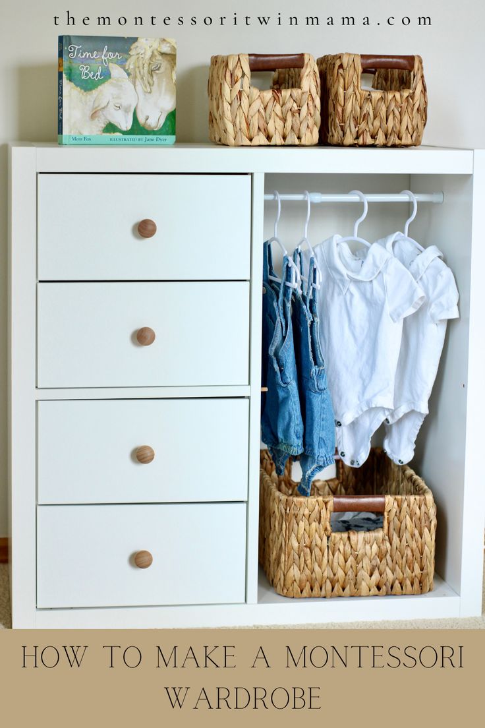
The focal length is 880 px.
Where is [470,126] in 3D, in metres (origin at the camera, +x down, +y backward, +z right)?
(-0.65, -2.41, 0.62)

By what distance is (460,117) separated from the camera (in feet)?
7.88

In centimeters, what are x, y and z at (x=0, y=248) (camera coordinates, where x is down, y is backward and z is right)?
(-30, -230, -63)

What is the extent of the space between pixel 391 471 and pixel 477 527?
342mm

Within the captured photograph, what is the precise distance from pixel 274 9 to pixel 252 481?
3.99 feet

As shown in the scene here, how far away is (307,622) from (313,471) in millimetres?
352

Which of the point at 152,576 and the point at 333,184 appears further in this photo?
the point at 333,184

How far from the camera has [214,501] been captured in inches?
79.0

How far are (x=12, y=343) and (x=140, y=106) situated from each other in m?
0.60

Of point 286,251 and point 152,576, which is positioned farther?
point 286,251

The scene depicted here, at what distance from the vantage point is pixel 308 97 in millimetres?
2045

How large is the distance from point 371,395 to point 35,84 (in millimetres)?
1149

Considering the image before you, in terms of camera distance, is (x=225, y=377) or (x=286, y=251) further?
(x=286, y=251)

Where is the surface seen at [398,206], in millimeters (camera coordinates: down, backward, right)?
(-431, -2414, 426)

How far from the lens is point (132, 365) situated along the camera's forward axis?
193 centimetres

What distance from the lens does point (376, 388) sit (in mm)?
2115

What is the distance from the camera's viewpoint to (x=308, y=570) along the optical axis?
2.08 m

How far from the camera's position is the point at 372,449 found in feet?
8.13

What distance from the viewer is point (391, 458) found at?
2.29 m

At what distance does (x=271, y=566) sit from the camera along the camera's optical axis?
2.13m

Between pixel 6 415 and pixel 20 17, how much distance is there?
1019 mm
